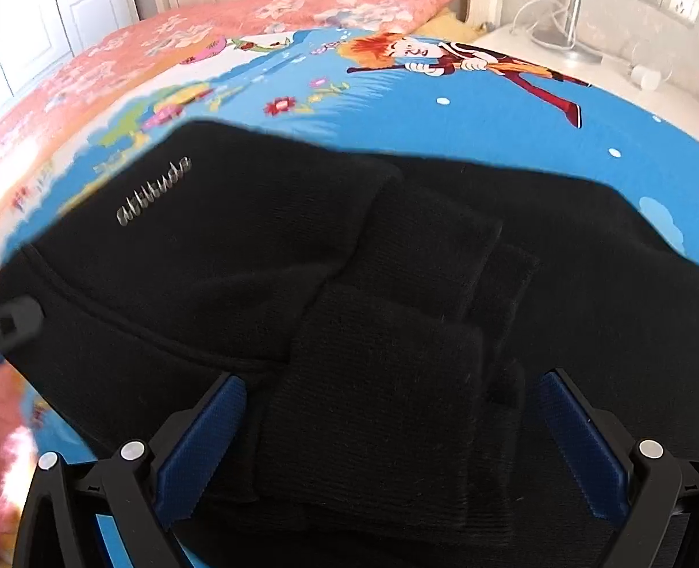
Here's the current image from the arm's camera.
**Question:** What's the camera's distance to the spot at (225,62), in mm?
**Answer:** 463 mm

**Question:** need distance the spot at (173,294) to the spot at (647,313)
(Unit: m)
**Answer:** 0.235 m

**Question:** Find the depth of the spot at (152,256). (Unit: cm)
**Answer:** 17.6 cm

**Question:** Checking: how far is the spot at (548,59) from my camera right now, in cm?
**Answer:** 44.2 cm

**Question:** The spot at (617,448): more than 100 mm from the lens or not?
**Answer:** nope

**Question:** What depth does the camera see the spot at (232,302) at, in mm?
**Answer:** 152 mm

